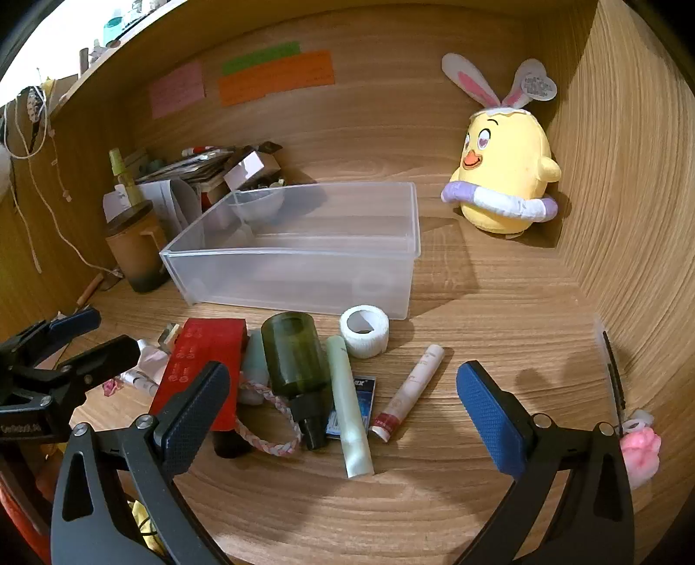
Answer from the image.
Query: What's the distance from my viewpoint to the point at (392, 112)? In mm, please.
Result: Approx. 355 mm.
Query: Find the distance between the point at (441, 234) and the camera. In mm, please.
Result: Approx. 344 mm.
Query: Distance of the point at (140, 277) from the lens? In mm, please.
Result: Approx. 308 mm.
